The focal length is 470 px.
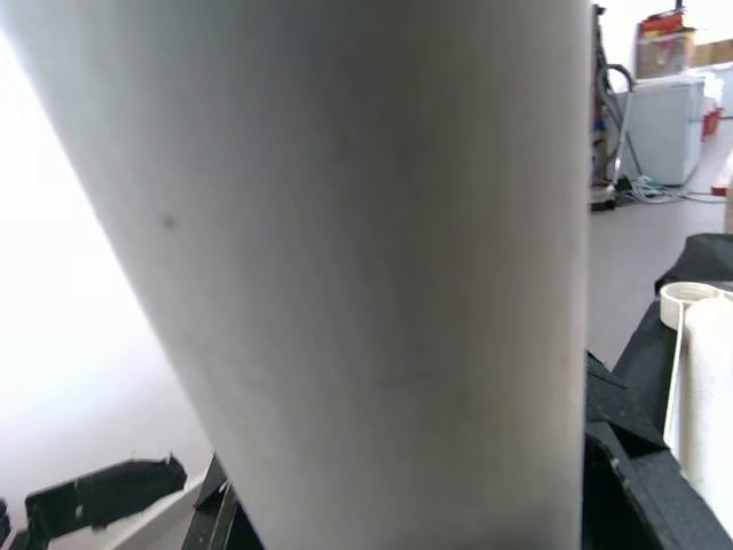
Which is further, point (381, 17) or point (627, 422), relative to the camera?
point (627, 422)

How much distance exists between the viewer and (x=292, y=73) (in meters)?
0.040

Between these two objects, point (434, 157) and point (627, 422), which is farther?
point (627, 422)

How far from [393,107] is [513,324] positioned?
0.028 meters

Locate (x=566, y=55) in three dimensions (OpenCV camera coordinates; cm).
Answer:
(2.0, -2.2, 4.7)

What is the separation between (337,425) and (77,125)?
0.043 metres

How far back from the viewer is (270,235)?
0.148 ft

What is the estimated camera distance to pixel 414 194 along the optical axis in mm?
45

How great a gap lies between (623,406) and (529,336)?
28mm

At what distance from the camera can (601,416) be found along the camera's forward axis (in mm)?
67

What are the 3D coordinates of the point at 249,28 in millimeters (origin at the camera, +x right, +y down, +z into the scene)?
(-10, -21, 39)

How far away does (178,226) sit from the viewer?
0.047 meters

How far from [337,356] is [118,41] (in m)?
0.037

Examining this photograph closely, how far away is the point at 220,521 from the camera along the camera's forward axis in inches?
2.59

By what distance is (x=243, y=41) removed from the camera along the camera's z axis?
39mm

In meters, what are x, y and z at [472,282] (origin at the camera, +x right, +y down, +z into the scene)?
(0.011, 0.001, 0.050)

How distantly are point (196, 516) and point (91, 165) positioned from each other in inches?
2.00

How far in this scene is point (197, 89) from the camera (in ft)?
0.133

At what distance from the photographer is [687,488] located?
0.061 meters

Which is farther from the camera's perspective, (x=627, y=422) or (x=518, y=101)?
(x=627, y=422)
